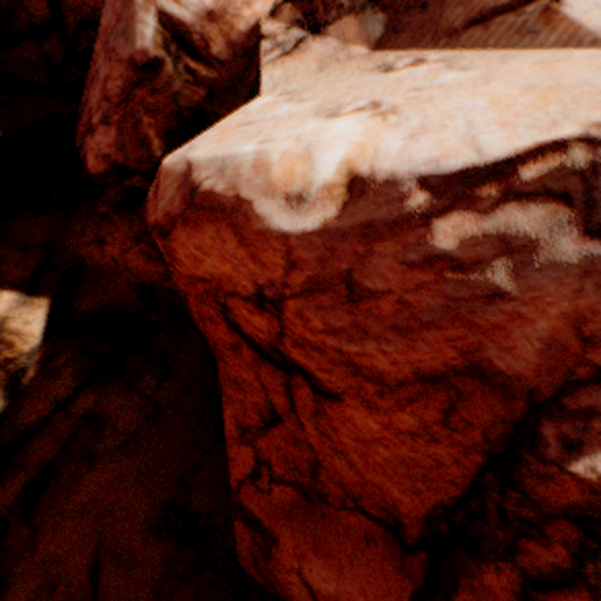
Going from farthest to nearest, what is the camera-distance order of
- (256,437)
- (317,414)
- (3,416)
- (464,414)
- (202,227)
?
(3,416)
(256,437)
(317,414)
(202,227)
(464,414)

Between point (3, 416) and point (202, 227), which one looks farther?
point (3, 416)

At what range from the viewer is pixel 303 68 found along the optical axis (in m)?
10.2

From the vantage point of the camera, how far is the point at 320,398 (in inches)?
303

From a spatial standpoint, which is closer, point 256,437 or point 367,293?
point 367,293

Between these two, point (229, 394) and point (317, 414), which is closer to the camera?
point (317, 414)

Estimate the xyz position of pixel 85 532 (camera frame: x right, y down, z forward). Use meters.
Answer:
(-3.09, 3.36, 9.89)

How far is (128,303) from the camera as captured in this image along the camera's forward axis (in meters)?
11.6

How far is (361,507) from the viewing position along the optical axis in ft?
26.5

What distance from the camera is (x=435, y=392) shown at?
6657 mm

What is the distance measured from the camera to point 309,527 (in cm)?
858

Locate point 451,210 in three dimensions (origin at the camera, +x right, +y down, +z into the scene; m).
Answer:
(1.42, -0.84, 6.01)

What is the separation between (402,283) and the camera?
6.14 metres

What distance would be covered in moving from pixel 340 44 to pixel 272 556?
7.76 m

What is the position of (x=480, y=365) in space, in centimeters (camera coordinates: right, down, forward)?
(177, 62, 633)

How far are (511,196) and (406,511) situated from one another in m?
3.78

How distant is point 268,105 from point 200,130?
7.71ft

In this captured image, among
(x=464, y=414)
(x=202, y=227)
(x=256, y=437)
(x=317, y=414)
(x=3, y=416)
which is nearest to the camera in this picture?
(x=464, y=414)

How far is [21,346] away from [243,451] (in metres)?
4.47

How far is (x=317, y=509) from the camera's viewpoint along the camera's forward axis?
8.54 meters

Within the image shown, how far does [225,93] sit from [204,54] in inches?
27.1

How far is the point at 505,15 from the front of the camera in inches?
347

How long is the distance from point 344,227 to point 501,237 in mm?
1441
